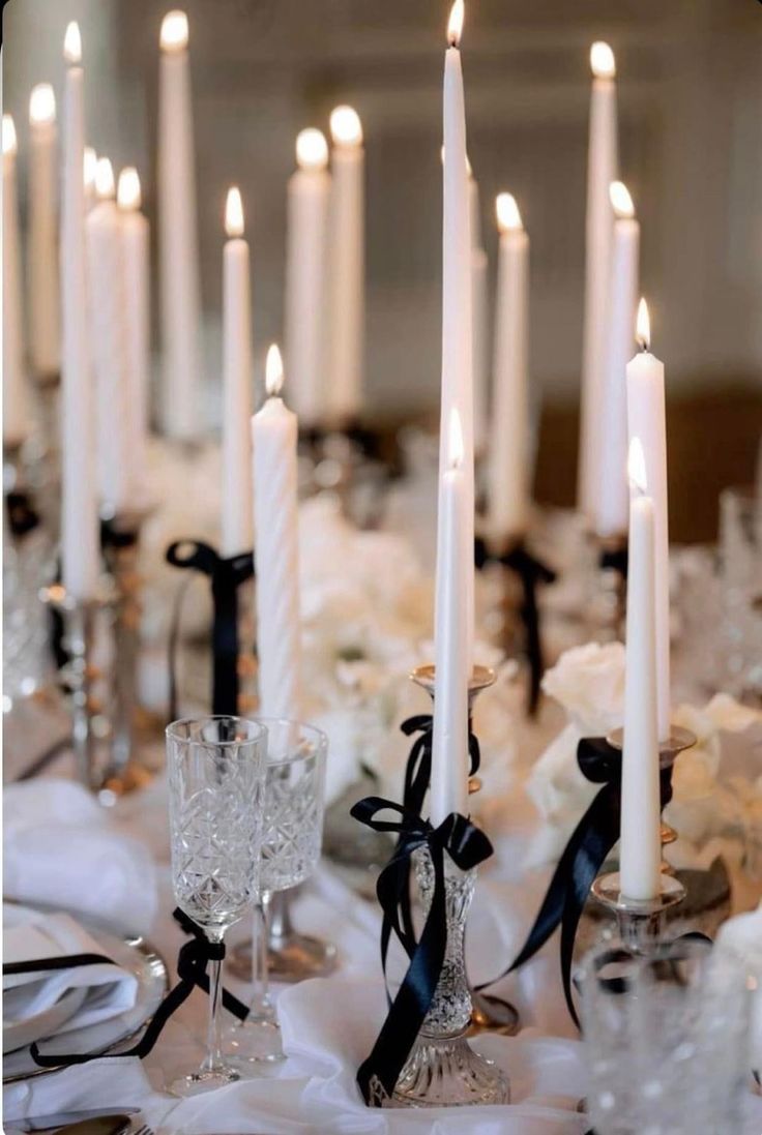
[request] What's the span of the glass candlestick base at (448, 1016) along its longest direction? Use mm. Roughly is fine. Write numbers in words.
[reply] one hundred twenty-eight millimetres
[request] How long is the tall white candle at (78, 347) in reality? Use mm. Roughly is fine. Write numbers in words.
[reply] four hundred twenty-one millimetres
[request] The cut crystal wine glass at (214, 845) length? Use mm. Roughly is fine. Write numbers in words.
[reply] one hundred ninety-five millimetres
